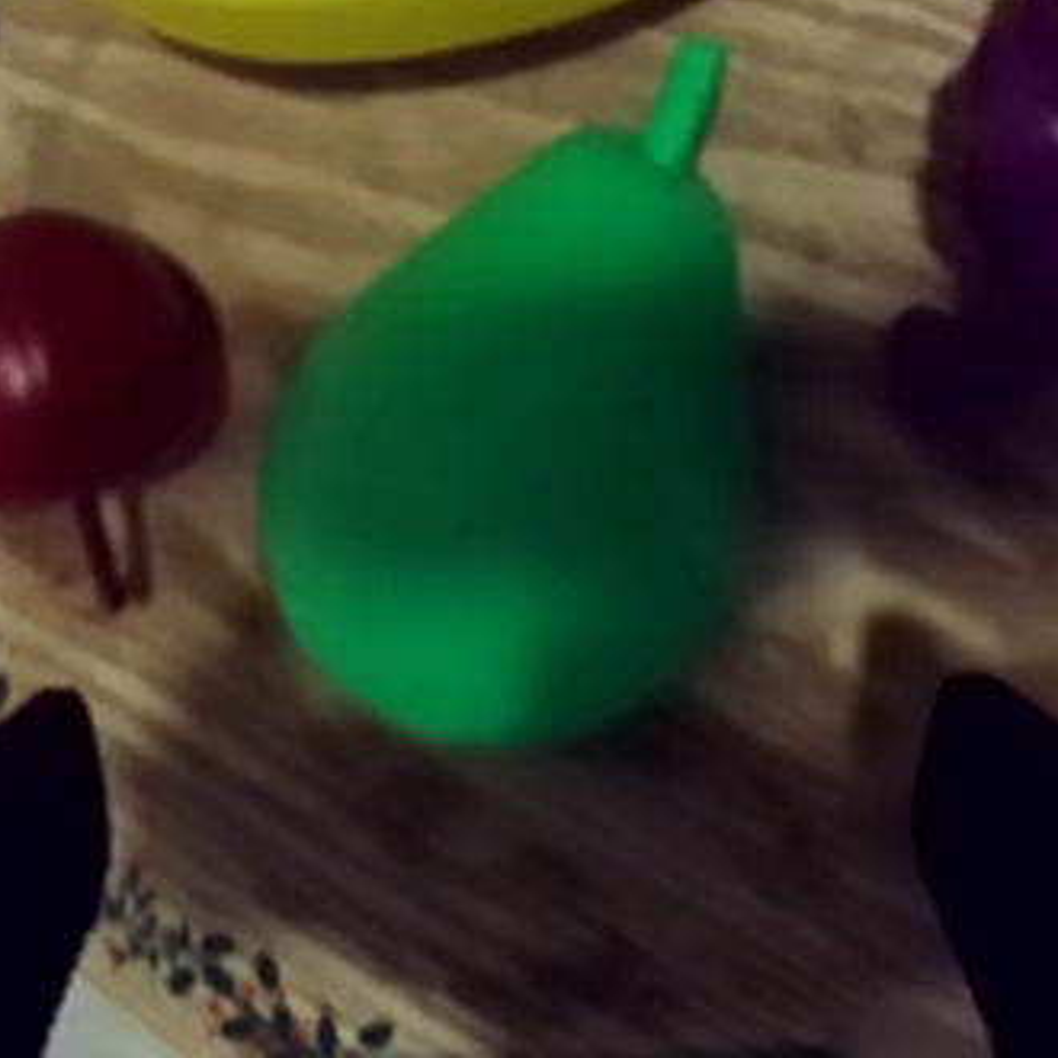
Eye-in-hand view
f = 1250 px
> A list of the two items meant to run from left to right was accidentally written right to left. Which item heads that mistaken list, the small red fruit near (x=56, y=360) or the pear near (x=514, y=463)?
the pear
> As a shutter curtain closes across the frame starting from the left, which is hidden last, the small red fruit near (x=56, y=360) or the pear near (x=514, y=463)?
the pear
